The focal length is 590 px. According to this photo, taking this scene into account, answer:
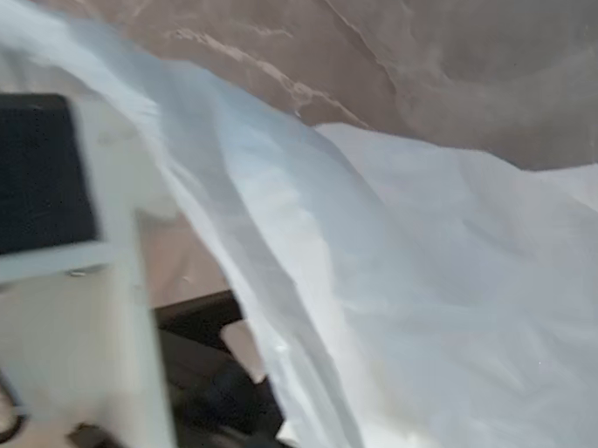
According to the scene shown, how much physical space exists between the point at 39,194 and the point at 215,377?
63 mm

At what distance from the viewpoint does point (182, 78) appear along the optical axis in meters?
0.153

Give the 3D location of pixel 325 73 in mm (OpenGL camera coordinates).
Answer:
(19, 77, -352)

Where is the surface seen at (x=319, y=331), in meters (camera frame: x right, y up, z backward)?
(0.005, -0.022, -0.128)

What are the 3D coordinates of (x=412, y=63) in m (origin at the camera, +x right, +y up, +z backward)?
(0.059, 0.076, -0.307)

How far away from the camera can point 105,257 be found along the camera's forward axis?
0.157 metres

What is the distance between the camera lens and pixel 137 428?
167mm

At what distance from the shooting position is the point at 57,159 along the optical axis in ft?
0.501

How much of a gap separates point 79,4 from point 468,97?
1.199ft

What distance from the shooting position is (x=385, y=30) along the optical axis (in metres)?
0.319

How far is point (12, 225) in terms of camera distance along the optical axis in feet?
0.487

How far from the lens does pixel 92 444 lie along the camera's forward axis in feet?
0.583

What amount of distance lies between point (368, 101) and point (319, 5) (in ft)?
0.201

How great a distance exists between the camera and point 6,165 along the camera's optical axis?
149mm

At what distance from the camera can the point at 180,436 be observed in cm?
16.7
